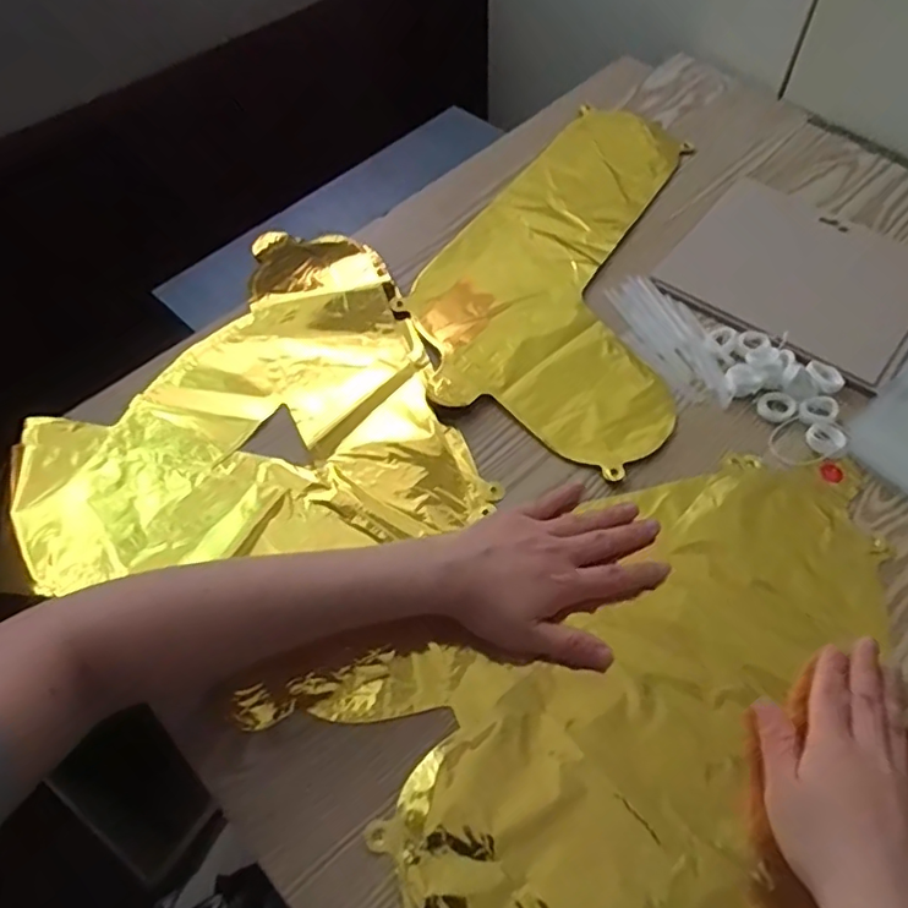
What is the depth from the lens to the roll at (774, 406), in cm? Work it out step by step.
Edges: (755, 408), (797, 408)
Real span parallel to the image plane ~ 3.1 cm
Span in pixels = 797 - 755 = 42 px
Focal length ~ 690 px
Depth = focal length * real span / span in pixels = 690 * 3.1 / 42 = 50.9 cm
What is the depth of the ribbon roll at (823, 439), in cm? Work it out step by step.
Edges: (805, 440), (847, 440)
Real span parallel to the image plane ~ 3.0 cm
Span in pixels = 847 - 805 = 42 px
Depth = focal length * real span / span in pixels = 690 * 3.0 / 42 = 49.3 cm
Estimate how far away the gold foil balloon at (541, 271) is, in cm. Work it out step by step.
Edges: (610, 111), (610, 482)
Real span parallel to the image plane ~ 32.3 cm
Span in pixels = 482 - 111 = 371 px
Depth = focal length * real span / span in pixels = 690 * 32.3 / 371 = 60.1 cm
